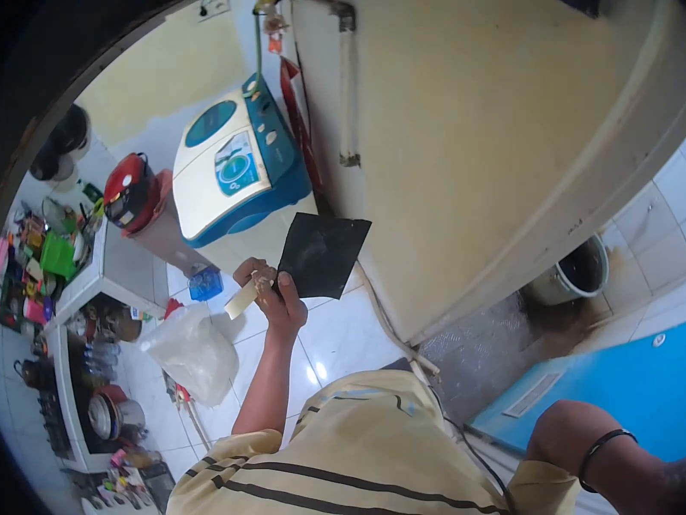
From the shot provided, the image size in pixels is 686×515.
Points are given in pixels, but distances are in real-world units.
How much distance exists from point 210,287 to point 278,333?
50.75 inches

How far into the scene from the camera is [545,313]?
1318mm

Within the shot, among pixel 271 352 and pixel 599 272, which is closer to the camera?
pixel 271 352

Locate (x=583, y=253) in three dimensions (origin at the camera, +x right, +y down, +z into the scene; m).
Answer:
(1.486, -0.027, 1.129)

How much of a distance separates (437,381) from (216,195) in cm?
136.0

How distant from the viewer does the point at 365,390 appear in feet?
1.487

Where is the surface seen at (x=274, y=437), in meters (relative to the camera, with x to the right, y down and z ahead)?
(-0.102, 0.250, 0.298)

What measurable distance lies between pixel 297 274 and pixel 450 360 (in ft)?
4.192

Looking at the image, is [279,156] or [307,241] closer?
[307,241]

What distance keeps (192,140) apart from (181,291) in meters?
1.009

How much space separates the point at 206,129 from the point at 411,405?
46.12 inches

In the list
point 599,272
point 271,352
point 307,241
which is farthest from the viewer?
point 599,272

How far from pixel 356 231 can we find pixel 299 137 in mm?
812

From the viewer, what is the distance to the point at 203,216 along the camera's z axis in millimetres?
728

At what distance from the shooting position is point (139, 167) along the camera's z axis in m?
0.891

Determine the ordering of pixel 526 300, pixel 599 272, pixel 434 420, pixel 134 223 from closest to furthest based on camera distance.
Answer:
pixel 434 420
pixel 134 223
pixel 599 272
pixel 526 300

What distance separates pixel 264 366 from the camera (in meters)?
0.370

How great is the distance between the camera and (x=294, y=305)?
1.172 feet

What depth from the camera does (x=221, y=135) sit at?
2.794ft

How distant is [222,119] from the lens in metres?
0.899

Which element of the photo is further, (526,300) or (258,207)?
(526,300)

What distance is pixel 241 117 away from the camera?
2.867 ft

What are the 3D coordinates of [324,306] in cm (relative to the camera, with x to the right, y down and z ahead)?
(-9.7, 25.1, 134.4)
